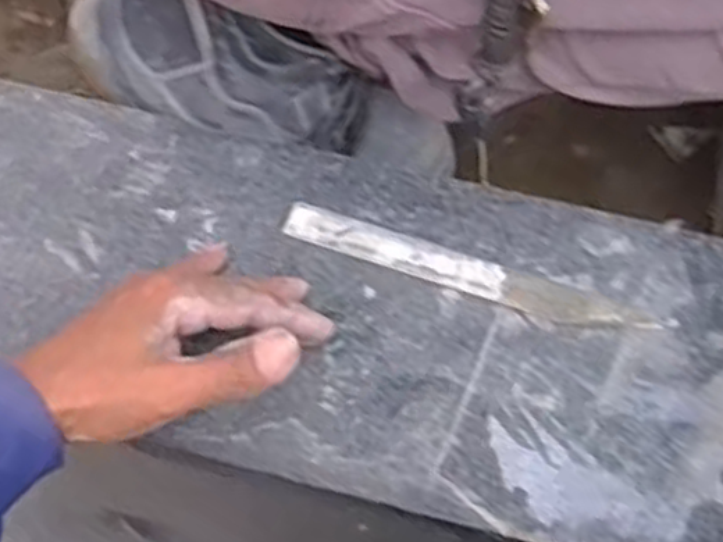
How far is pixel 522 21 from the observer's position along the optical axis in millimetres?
513

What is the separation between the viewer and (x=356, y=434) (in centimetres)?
53.1

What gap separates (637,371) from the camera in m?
0.558

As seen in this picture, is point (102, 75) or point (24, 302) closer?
point (24, 302)

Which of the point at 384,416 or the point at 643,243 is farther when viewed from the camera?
the point at 643,243

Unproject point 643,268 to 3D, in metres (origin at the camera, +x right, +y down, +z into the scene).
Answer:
(0.165, -0.001, 0.592)

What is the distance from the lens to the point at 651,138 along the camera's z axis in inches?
31.76

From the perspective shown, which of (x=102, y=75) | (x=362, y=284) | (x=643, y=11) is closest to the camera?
(x=643, y=11)

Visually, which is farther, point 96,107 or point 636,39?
point 96,107

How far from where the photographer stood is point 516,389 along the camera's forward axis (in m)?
0.548

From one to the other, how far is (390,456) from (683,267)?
213 millimetres

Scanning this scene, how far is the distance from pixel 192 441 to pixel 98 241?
140 mm

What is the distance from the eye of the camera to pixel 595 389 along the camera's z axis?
0.553m

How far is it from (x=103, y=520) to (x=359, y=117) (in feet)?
1.640

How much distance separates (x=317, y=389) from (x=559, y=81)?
0.226 metres

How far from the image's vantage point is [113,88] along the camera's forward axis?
2.119 feet

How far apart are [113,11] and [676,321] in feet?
1.290

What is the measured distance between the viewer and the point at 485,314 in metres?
0.571

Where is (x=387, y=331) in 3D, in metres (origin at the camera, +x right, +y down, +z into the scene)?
(0.014, 0.034, 0.563)

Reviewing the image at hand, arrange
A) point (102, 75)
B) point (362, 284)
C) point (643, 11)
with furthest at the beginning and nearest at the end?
point (102, 75) → point (362, 284) → point (643, 11)

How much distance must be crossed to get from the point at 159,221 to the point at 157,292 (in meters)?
0.116

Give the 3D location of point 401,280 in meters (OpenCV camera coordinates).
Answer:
(0.023, 0.005, 0.581)

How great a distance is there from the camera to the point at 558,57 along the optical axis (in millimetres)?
566
